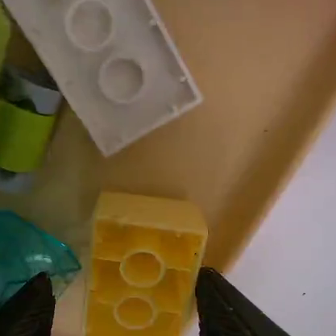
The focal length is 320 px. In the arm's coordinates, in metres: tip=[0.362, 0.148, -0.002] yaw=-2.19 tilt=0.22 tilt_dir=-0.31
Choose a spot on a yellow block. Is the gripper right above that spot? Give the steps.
Yellow block: at (143, 292)
Going straight down, the gripper lands at: (126, 287)
Gap right in the image ≈ 0.006 m
Gap up in the image ≈ -0.001 m
Image right, in the arm's axes = (cos(yaw), sin(yaw)) = (cos(-2.19), sin(-2.19)) = (-0.580, -0.814)
Image up, in the arm's axes = (-sin(yaw), cos(yaw)) = (0.814, -0.580)
Move = gap right × image right + gap up × image up = 0.006 × (-0.580, -0.814) + (-0.001) × (0.814, -0.580) = (-0.004, -0.004) m
Goal = tip + move = (0.362, 0.148) + (-0.004, -0.004) = (0.358, 0.144) m
Distance to move = √((-0.004)² + (-0.004)²) = 0.006 m
Lined up (within 0.02 m)? 0.006 < 0.02, so yes
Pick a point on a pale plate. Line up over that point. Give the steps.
Pale plate: at (101, 49)
Going straight down, the gripper lands at: (126, 287)
Gap right in the image ≈ -0.007 m
Gap up in the image ≈ 0.068 m
Image right, in the arm's axes = (cos(yaw), sin(yaw)) = (cos(-2.19), sin(-2.19)) = (-0.580, -0.814)
Image up, in the arm's axes = (-sin(yaw), cos(yaw)) = (0.814, -0.580)
Move = gap right × image right + gap up × image up = -0.007 × (-0.580, -0.814) + 0.068 × (0.814, -0.580) = (0.059, -0.034) m
Goal = tip + move = (0.362, 0.148) + (0.059, -0.034) = (0.421, 0.114) m
Distance to move = √(0.059² + (-0.034)²) = 0.068 m
Already lined up (within 0.02 m)? 0.068 ≥ 0.02, so no
